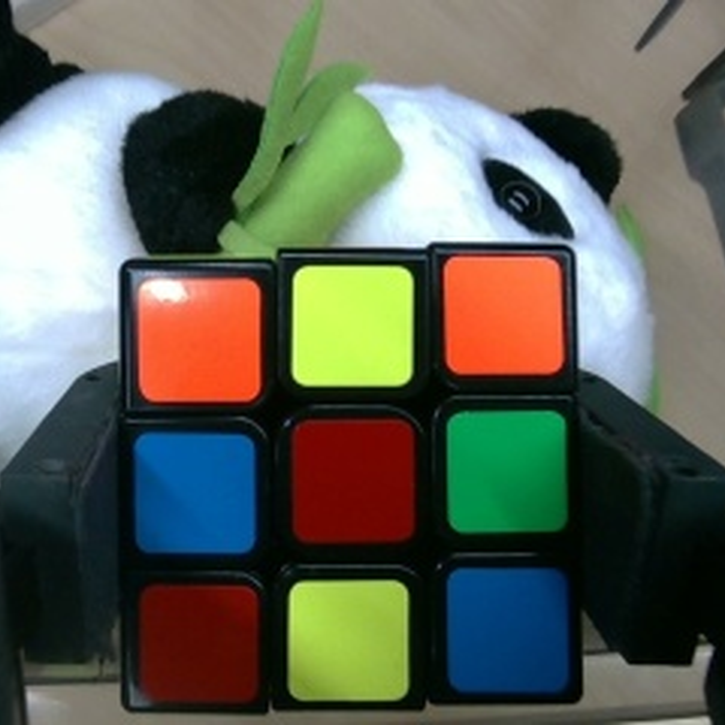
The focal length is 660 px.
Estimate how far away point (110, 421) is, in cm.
8.1
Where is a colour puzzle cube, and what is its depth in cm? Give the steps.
Position in the image: (345, 442)
Edge pixels: (122, 482), (576, 475)
Size in the image = √((576 − 122)² + (482 − 475)²) = 454 px
Physical size ≈ 5.6 cm
Depth = focal length × physical size / size in the image = 660 × 5.6 / 454 = 8.1 cm
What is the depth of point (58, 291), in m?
0.128
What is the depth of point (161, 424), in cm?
8.2
